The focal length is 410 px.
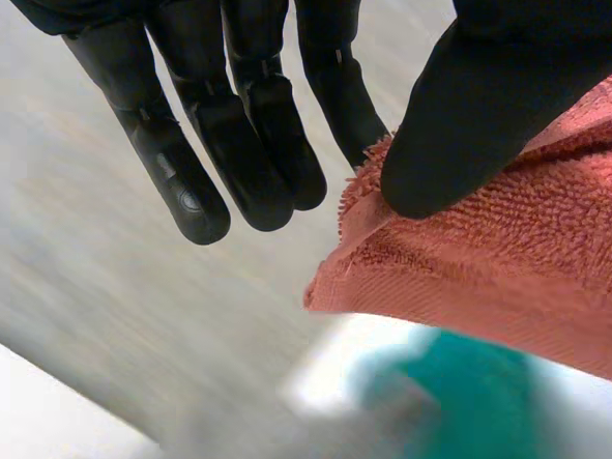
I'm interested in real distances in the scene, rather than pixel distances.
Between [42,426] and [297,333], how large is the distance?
0.32 meters

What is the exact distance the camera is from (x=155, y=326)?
54.3cm

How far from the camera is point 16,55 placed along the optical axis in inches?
19.26

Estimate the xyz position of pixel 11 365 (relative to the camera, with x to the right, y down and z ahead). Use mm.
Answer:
(-352, 162, 484)

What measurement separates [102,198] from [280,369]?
1.086 feet

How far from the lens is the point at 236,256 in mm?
552

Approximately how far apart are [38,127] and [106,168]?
91 mm

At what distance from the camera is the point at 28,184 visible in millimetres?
503

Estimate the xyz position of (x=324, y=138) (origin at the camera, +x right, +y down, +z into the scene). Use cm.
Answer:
(2.6, -12.5, 55.7)

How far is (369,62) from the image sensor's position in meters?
0.56

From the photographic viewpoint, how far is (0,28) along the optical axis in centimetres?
48.4

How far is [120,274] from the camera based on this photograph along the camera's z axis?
0.53 meters

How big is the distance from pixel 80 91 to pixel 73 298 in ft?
0.86

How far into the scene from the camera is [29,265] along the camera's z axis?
512 mm

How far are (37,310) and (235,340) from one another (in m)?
0.25

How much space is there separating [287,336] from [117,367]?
23.0cm

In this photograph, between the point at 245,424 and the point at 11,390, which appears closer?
the point at 11,390

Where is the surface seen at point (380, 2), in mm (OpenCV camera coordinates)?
(102, -311, 554)

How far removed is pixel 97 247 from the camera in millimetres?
523
